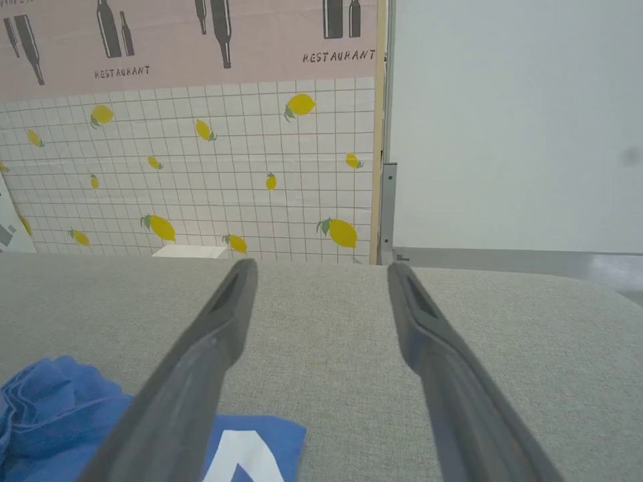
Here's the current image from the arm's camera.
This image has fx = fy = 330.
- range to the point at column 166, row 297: 39 centimeters
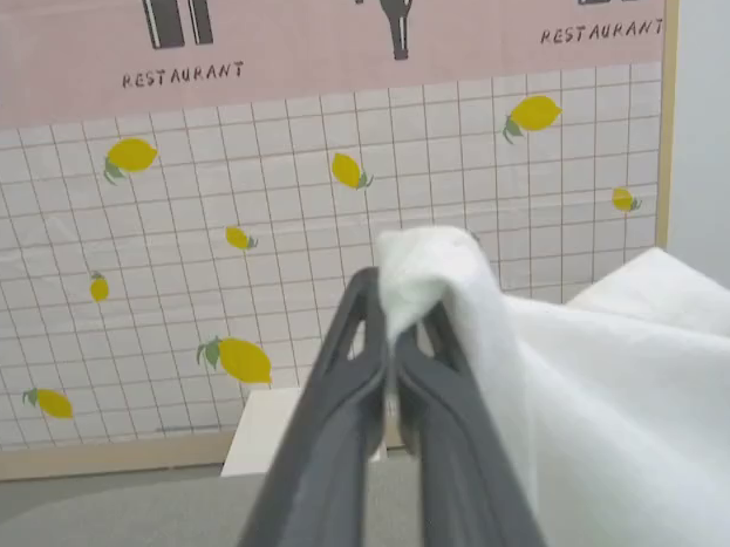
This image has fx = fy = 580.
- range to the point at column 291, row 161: 85 centimeters
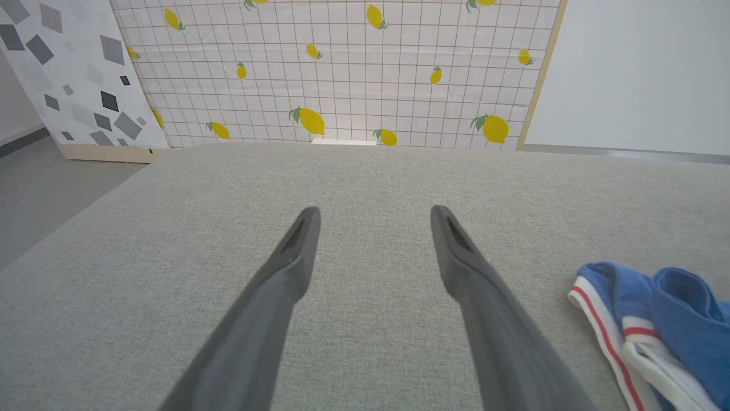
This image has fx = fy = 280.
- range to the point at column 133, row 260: 24 centimeters
